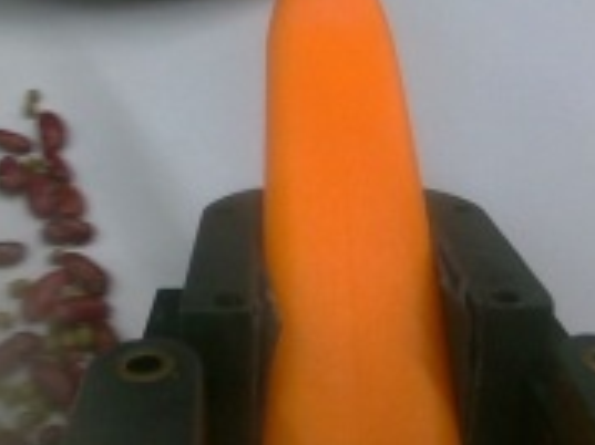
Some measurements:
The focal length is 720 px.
Please report the distance between the lens and point column 340, row 380.
[A] 0.037 metres [B] 0.080 metres [C] 0.054 metres

B

Please report the distance between the lens and point column 566, row 8.
[A] 0.314 metres [B] 0.792 metres [C] 0.498 metres

A

Please report the distance between the lens and point column 237, row 104.
[A] 0.122 metres [B] 0.244 metres [C] 0.485 metres

B

Please report the distance between the lens and point column 387, row 317.
[A] 0.084 metres [B] 0.306 metres [C] 0.161 metres

A

Please report the distance between the lens and point column 94, row 164.
[A] 0.215 metres [B] 0.049 metres [C] 0.023 metres [D] 0.102 metres

A

Please report the distance between the lens and point column 493, row 134.
[A] 1.438 metres [B] 0.446 metres [C] 0.248 metres [D] 0.801 metres

C

